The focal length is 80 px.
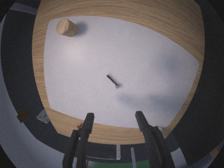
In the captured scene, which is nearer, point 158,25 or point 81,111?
point 158,25

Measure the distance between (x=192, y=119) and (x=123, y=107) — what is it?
0.477 m

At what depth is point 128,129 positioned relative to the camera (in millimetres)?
302

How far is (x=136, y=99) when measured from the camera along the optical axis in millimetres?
237

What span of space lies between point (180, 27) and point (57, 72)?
1.415 ft

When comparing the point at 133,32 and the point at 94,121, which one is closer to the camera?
the point at 133,32

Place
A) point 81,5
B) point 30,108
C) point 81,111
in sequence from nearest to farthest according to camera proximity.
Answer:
point 81,5 < point 81,111 < point 30,108

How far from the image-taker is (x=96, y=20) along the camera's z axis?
0.501ft

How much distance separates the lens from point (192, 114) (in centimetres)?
27.8

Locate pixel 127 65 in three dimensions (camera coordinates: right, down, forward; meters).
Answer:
(0.039, -0.047, 0.198)

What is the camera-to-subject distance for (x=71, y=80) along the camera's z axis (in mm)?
216

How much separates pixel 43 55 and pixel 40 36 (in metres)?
0.076

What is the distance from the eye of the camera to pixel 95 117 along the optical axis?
0.270 metres

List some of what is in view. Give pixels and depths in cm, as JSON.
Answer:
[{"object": "cylinder", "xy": [67, 28], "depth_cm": 11.8}, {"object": "bolt", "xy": [117, 85], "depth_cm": 20.9}]

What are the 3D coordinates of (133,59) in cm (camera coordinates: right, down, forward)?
(5.4, -6.3, 19.1)

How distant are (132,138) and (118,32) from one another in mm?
449

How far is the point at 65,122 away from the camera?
301 mm

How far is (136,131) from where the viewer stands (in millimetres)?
309
